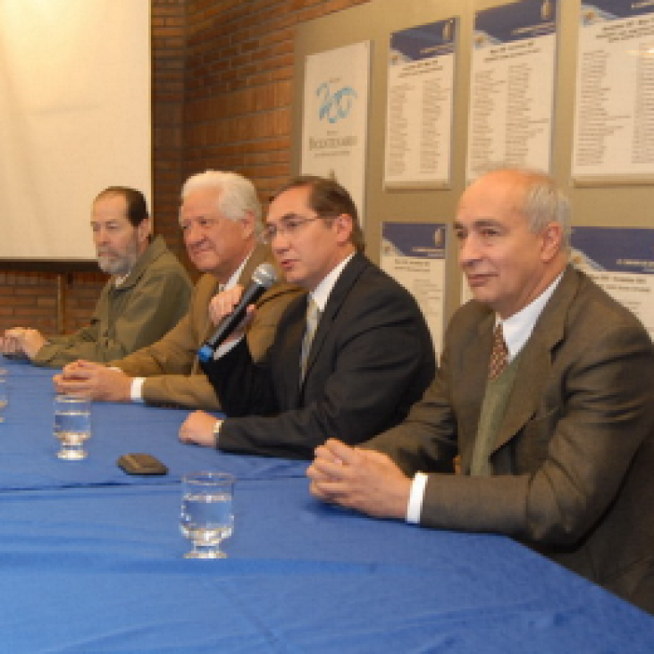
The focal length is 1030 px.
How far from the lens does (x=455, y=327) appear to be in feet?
8.00

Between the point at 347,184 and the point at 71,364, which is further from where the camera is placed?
the point at 347,184

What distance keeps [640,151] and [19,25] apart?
444cm

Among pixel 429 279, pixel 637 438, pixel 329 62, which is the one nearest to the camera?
pixel 637 438

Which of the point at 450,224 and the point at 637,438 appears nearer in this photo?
the point at 637,438

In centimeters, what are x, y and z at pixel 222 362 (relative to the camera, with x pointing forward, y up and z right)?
(294, -10, -30)

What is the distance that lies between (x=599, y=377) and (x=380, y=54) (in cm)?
327

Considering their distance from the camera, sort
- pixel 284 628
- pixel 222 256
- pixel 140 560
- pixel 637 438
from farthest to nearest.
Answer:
pixel 222 256 → pixel 637 438 → pixel 140 560 → pixel 284 628

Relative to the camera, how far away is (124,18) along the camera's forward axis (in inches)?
246

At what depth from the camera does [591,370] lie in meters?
1.97

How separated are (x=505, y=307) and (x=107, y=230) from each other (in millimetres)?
2953

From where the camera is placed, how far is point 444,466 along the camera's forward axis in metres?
2.41

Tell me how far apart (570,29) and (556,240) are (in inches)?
66.4

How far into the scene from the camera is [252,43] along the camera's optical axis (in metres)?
6.32

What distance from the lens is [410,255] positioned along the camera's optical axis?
15.2 feet

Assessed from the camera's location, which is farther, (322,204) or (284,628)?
(322,204)

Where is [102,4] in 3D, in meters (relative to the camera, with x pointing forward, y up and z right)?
(6.25, 1.95, -1.36)

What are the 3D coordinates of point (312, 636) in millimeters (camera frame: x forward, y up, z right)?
(1286, -385, -18)

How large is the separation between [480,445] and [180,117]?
5750 millimetres

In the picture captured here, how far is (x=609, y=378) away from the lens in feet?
6.40

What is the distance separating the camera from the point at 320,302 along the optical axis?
9.74 ft

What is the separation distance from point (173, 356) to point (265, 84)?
2741 mm

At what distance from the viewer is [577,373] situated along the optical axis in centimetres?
199
